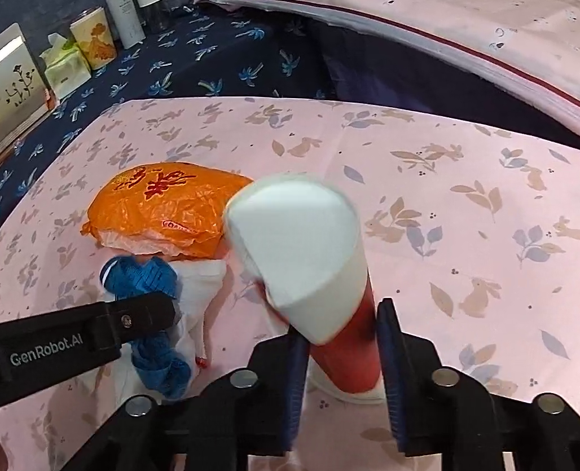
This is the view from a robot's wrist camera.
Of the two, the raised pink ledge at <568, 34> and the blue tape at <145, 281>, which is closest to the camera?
the blue tape

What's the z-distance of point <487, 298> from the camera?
Approximately 6 inches.

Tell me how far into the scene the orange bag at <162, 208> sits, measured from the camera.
Looks like 8 inches.

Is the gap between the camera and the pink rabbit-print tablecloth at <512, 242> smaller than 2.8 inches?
no

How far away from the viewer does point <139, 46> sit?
Looks like 26 inches.

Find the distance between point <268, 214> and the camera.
4 inches.

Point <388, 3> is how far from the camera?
That's 13 inches.

